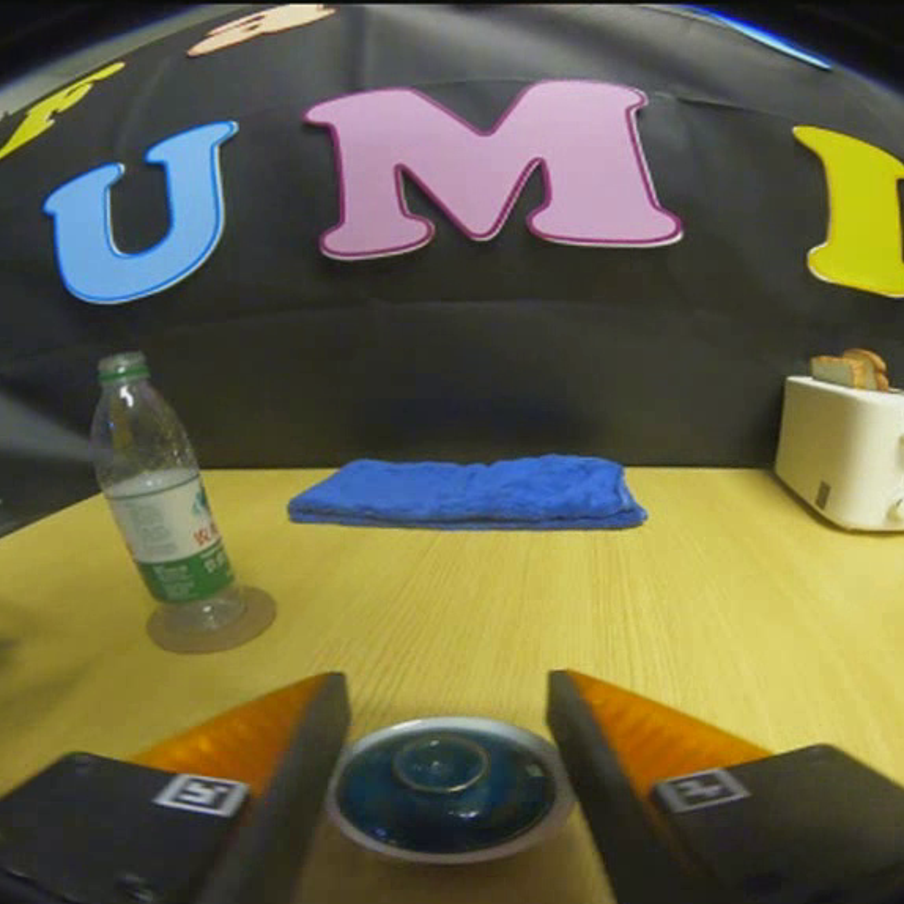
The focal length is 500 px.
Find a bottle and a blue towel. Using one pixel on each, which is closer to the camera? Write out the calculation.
Bottle: at (144, 457), depth ≈ 27.0 cm
Blue towel: at (556, 492), depth ≈ 53.7 cm
Compare the depths: 27.0 < 53.7
Answer: bottle
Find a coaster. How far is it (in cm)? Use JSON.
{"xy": [185, 641], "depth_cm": 31.7}
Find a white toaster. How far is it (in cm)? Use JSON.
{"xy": [863, 441], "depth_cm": 34.6}
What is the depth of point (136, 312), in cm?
58.2
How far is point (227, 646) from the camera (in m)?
0.314
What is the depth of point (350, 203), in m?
0.488
